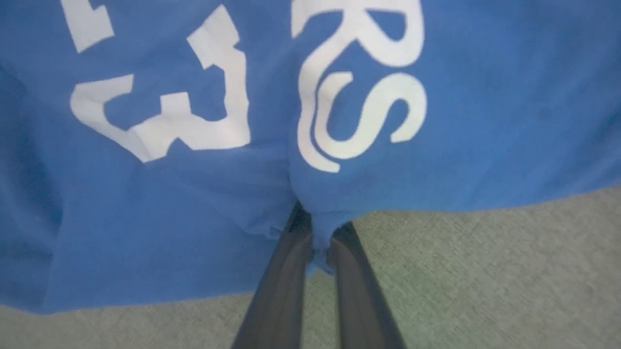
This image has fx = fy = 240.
What depth would a depth sensor at the camera report for point (471,323)? A rough figure will do. -> I'd say 97 millimeters.
How much distance lies between point (472,325) and point (471,323), point to point? A rough figure will do. -> Close to 1 millimeter.
How far into the scene is point (549,216), counting from the camera? A rough figure will do. -> Looks like 94 millimeters.
Camera-to-point (517,249) range? A rough figure will do. -> Around 94 millimeters.
Tell me the distance between the camera and point (472,325). A rough figure will do. -> It's 97 millimeters away.
Give me the depth of point (544,279). A rough figure will do. -> Roughly 92 millimeters from the viewpoint.
